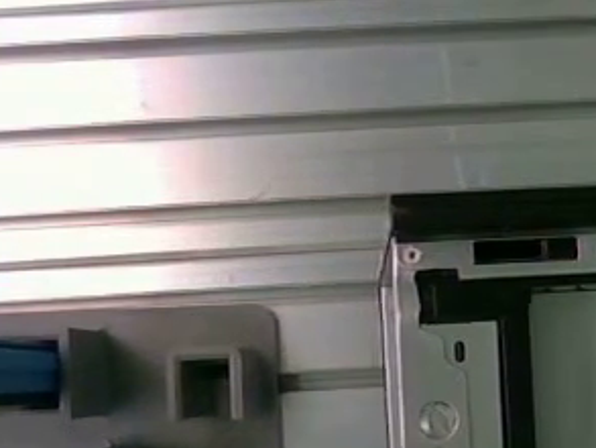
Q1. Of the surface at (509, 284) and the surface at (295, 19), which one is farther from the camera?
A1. It would be the surface at (295, 19).

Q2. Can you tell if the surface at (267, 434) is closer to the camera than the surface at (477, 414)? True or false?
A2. False.

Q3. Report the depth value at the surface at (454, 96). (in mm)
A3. Approximately 381 mm.

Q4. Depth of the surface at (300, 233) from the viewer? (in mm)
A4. Around 377 mm.

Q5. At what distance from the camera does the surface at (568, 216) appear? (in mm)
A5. It's roughly 199 mm from the lens.

